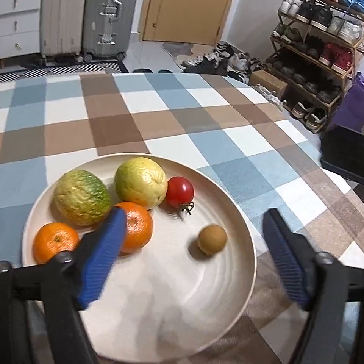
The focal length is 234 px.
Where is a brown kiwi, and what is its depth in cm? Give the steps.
Pixel: (212, 239)
Opposite edges: (198, 246), (226, 232)
Span in the image = √((226 − 198)² + (246 − 232)²) = 31 px
True span ≈ 3.0 cm
Depth = focal length × true span / span in the image = 234 × 3.0 / 31 = 22.6 cm
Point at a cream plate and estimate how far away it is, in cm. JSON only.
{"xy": [231, 294], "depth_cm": 18.5}
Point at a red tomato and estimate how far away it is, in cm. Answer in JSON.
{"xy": [180, 192], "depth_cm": 24.3}
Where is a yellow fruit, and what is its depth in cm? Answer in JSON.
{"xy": [140, 181], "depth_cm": 21.5}
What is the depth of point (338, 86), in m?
1.51
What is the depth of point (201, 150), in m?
0.35
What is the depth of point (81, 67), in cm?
169.0
